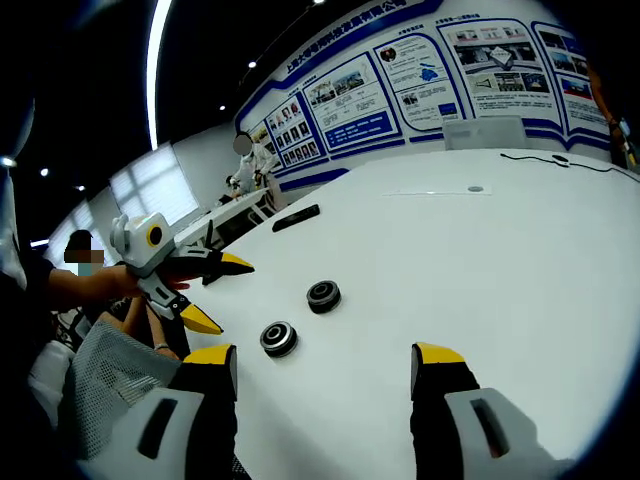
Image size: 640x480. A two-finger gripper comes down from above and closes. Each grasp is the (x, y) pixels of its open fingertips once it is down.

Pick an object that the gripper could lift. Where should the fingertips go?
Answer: [[259, 358], [301, 325]]

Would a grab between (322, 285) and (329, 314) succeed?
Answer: Yes

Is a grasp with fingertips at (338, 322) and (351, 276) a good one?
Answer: No

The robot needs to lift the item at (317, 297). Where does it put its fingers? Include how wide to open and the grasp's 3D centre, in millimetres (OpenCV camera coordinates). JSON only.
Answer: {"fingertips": [[303, 310], [347, 288]], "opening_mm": 64, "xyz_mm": [2, 67, 270]}

